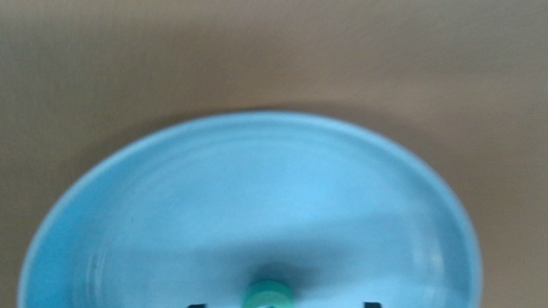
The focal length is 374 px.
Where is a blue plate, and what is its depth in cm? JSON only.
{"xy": [413, 195], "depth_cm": 17.2}
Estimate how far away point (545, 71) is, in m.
0.164
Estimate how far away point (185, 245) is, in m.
0.171
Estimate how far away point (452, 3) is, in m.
0.147
